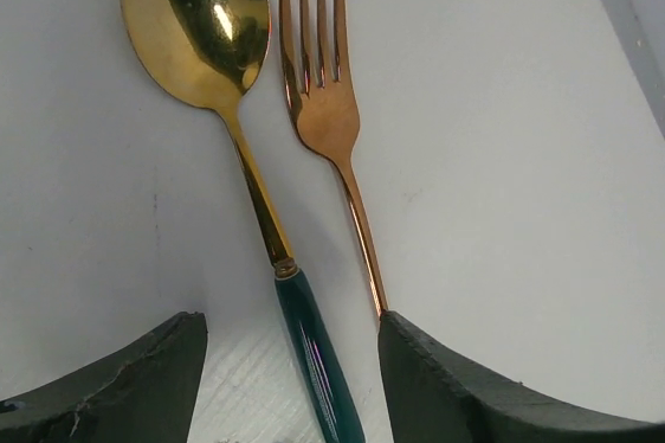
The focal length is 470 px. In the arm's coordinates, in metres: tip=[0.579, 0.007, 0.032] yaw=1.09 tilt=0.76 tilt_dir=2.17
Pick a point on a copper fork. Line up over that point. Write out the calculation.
Copper fork: pixel (328, 111)
Going straight down, the gripper lands at: (277, 312)
Offset right in the picture ≈ 0.018 m
Offset up in the picture ≈ 0.066 m
Picture right, in the arm's axes = (cos(yaw), sin(yaw)) = (cos(1.09), sin(1.09)) = (0.462, 0.887)
Picture up, in the arm's axes = (-sin(yaw), cos(yaw)) = (-0.887, 0.462)
Move = offset right × picture right + offset up × picture up = 0.018 × (0.462, 0.887) + 0.066 × (-0.887, 0.462) = (-0.050, 0.046) m
New position = tip + move = (0.579, 0.007) + (-0.050, 0.046) = (0.529, 0.053) m
Distance to move = √((-0.050)² + 0.046²) = 0.068 m
Lined up before the move (within 0.02 m)? 0.068 ≥ 0.02, so no
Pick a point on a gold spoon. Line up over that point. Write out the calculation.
Gold spoon: pixel (263, 201)
Going straight down, the gripper lands at: (277, 312)
Offset right in the picture ≈ -0.005 m
Offset up in the picture ≈ 0.037 m
Picture right, in the arm's axes = (cos(yaw), sin(yaw)) = (cos(1.09), sin(1.09)) = (0.462, 0.887)
Picture up, in the arm's axes = (-sin(yaw), cos(yaw)) = (-0.887, 0.462)
Move = offset right × picture right + offset up × picture up = -0.005 × (0.462, 0.887) + 0.037 × (-0.887, 0.462) = (-0.035, 0.013) m
New position = tip + move = (0.579, 0.007) + (-0.035, 0.013) = (0.544, 0.020) m
Distance to move = √((-0.035)² + 0.013²) = 0.037 m
Lined up before the move (within 0.02 m)? 0.037 ≥ 0.02, so no
